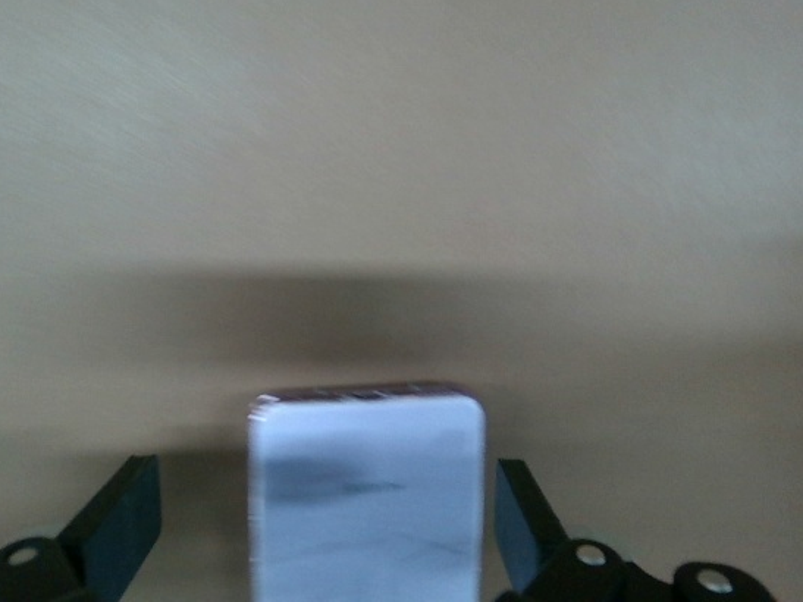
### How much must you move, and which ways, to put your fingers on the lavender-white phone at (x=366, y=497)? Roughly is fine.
The fingertips need to go 0.01m right, 0.00m down and 0.01m back.

